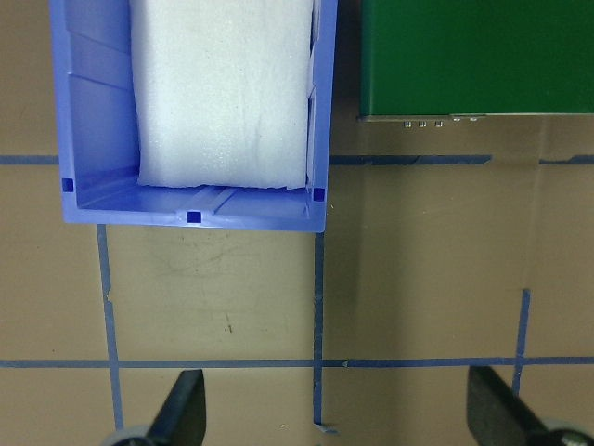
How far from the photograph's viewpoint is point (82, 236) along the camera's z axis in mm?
473

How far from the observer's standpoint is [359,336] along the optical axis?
19.81 inches

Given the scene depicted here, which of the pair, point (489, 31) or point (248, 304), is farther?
point (248, 304)

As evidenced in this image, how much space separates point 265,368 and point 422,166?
293mm

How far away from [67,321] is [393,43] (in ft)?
1.493

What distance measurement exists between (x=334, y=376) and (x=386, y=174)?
24.6cm

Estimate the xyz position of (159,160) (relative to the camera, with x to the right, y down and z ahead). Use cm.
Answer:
(-13.7, -6.3, 42.1)

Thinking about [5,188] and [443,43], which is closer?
[443,43]

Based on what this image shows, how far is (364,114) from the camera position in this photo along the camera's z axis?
384mm

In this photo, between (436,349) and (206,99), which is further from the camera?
(436,349)

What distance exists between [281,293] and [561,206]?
1.066ft

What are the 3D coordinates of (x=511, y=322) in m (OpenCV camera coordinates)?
(0.248, 0.115, 0.503)

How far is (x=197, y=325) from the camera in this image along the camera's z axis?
1.631ft

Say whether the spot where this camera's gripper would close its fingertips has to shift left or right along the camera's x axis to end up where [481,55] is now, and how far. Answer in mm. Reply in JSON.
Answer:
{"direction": "right", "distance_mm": 144}

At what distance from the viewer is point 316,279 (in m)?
0.488

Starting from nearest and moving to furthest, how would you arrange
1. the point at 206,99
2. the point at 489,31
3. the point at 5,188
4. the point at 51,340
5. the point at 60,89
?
the point at 60,89 → the point at 489,31 → the point at 206,99 → the point at 5,188 → the point at 51,340

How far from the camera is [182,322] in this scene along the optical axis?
0.496 m

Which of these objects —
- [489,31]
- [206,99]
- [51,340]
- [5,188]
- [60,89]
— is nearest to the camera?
[60,89]

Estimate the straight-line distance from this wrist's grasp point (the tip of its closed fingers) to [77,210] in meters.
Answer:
0.259

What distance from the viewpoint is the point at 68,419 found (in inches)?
20.48

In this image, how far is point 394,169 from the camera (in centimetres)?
46.3

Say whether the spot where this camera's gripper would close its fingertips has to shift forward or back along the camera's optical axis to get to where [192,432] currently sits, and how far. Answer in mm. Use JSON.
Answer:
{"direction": "back", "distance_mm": 30}

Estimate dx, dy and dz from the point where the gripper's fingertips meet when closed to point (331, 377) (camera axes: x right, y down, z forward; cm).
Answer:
(2.6, 12.5, 35.3)

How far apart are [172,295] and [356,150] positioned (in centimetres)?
26.1

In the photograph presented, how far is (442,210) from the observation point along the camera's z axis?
0.474 meters

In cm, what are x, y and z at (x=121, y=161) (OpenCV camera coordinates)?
(-16.5, -5.9, 39.8)

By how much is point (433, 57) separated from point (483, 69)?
0.045 metres
